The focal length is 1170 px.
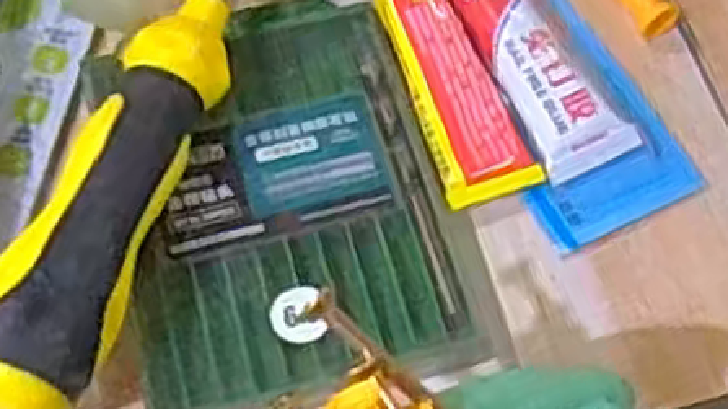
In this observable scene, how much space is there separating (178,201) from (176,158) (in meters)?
0.013

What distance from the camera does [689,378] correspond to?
29.7 cm

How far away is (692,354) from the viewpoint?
30.0 cm

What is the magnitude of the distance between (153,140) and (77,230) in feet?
0.104

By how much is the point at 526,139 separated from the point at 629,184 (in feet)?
0.103

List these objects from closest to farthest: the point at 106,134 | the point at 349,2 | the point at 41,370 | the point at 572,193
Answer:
the point at 41,370 → the point at 106,134 → the point at 572,193 → the point at 349,2

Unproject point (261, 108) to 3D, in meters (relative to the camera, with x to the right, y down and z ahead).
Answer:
(-0.029, -0.027, 0.329)

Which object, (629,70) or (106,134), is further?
(629,70)

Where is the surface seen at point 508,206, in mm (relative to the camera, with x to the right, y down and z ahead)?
(40, 0, 320)

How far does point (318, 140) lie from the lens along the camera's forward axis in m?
0.318

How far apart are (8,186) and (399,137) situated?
0.105 m

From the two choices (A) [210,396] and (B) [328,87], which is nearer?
(A) [210,396]

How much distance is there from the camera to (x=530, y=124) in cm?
32.4

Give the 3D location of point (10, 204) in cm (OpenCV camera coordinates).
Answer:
(-9.3, 0.0, 31.8)

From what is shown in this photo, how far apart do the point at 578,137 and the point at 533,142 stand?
0.013 meters

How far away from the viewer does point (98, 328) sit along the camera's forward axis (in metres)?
0.273

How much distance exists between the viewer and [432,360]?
0.959 ft

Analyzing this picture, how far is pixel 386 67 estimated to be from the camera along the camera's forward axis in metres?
0.333

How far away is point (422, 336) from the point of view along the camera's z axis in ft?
0.960

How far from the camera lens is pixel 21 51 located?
34.0 centimetres

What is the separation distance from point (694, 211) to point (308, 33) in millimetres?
121

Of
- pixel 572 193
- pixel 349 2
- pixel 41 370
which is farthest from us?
pixel 349 2

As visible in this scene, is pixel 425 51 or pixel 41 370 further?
pixel 425 51
